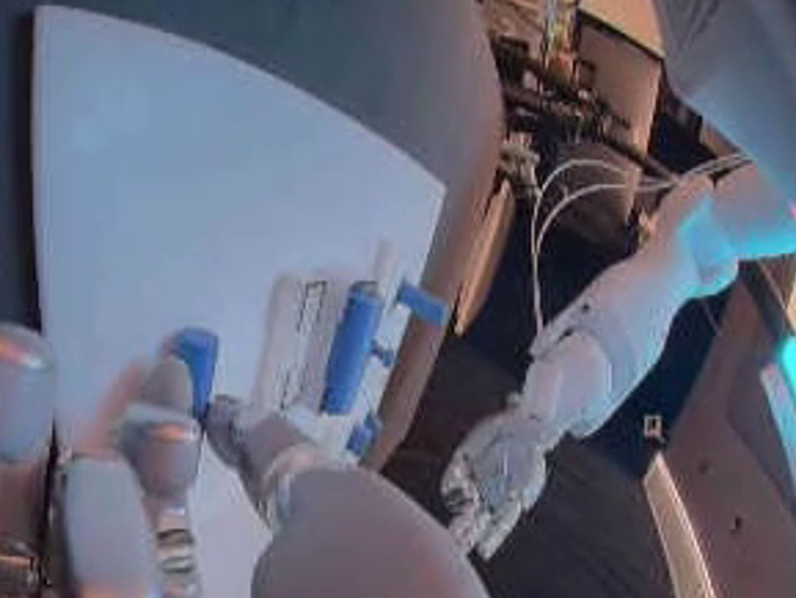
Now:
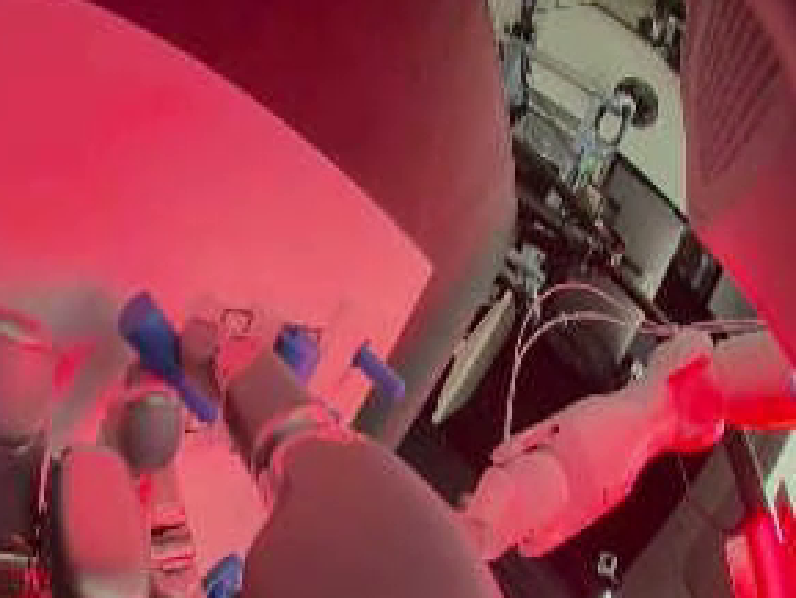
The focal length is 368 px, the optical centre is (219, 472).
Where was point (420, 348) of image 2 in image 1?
[446, 265]
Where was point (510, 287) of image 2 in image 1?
[507, 177]
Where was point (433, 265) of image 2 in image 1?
[445, 184]
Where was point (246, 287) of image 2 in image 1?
[308, 261]
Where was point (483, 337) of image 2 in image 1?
[490, 235]
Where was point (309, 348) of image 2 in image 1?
[372, 299]
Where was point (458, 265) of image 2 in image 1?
[465, 176]
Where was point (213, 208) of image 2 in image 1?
[278, 195]
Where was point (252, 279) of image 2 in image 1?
[312, 250]
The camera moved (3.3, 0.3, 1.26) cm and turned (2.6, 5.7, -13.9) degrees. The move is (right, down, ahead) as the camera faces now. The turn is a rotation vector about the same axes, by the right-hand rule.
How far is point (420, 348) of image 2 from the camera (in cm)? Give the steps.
Match in image 1: (446, 265)
Lens distortion: too large to triangulate
Depth ≈ 42.8 cm
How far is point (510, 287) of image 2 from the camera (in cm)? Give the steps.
Match in image 1: (507, 177)
Lens distortion: too large to triangulate
Depth ≈ 115.0 cm
